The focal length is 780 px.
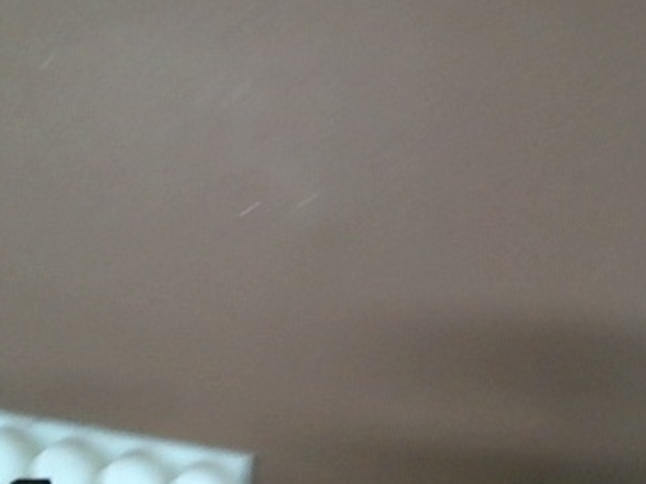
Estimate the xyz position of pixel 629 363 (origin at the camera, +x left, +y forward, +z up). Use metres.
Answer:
(-0.132, 0.331, -0.052)

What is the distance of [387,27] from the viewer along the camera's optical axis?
340mm

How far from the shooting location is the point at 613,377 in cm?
33.2

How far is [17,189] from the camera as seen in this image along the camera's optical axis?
14.49 inches

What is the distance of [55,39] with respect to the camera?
0.363 m

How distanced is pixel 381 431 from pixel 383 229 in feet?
0.296

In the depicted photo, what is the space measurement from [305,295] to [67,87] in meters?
0.148

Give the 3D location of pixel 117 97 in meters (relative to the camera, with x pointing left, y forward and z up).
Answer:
(0.095, 0.359, 0.067)

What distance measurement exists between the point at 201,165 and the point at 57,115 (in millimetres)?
74

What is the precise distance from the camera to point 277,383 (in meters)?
0.354

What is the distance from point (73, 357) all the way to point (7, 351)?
3.3 centimetres

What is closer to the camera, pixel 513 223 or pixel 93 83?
pixel 513 223

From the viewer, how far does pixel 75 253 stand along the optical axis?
14.38 inches

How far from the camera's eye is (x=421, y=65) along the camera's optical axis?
33.8cm

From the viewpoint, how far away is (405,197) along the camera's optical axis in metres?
0.342

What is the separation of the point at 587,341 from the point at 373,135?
0.424 ft

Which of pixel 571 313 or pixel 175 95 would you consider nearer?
pixel 571 313

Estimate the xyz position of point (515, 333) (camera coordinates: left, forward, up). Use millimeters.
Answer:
(-84, 338, -40)

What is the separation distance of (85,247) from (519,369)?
0.674 feet

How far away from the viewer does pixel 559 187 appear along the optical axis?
0.332 metres
